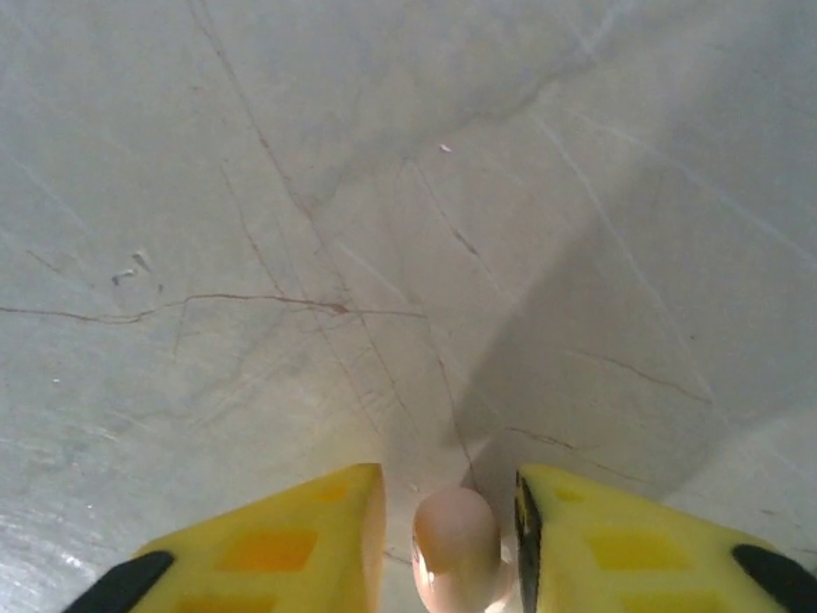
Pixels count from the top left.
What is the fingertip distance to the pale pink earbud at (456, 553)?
0.009m
